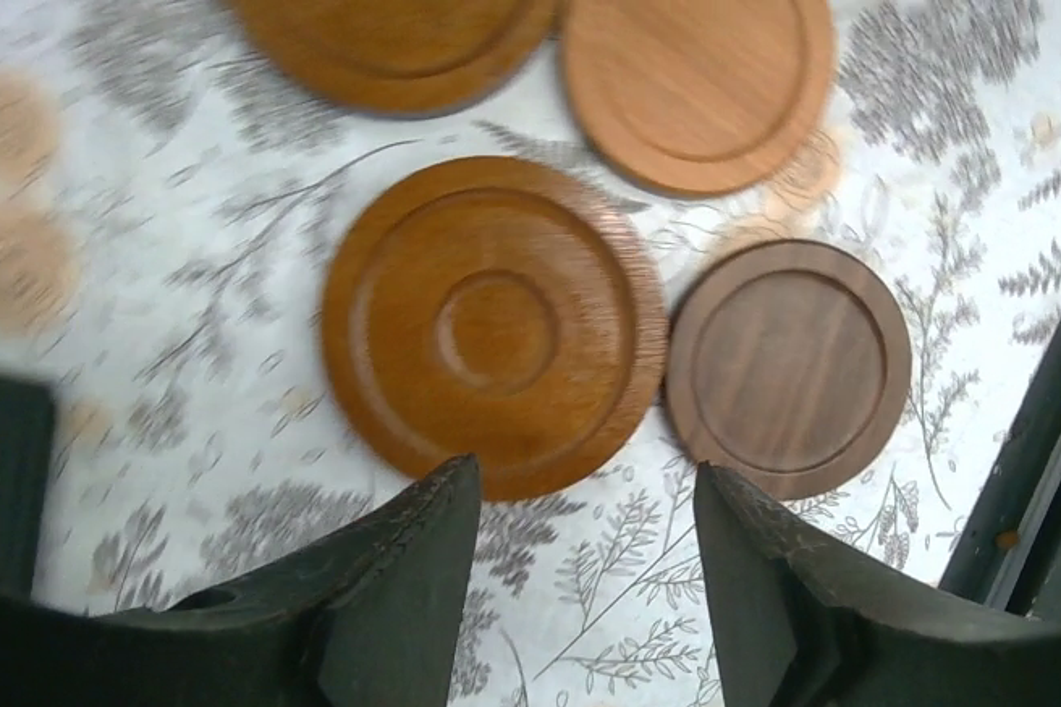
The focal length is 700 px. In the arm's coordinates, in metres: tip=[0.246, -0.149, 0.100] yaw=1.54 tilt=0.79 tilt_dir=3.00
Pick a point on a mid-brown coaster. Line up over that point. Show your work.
Mid-brown coaster: pixel (791, 355)
Spot straight below the gripper: (564, 432)
Offset right in the picture ≈ 0.078 m
Offset up in the picture ≈ 0.024 m
Picture right, in the arm's axes = (cos(yaw), sin(yaw)) = (cos(1.54), sin(1.54)) = (0.031, 1.000)
Picture up, in the arm's axes = (-sin(yaw), cos(yaw)) = (-1.000, 0.031)
Move = offset right * picture right + offset up * picture up = 0.078 * (0.031, 1.000) + 0.024 * (-1.000, 0.031) = (-0.022, 0.079) m
Goal = tip + move = (0.246, -0.149) + (-0.022, 0.079) = (0.224, -0.070) m
Distance to move = sqrt((-0.022)^2 + 0.079^2) = 0.082 m
Lined up to begin with (within 0.02 m)? 0.082 >= 0.02, so no
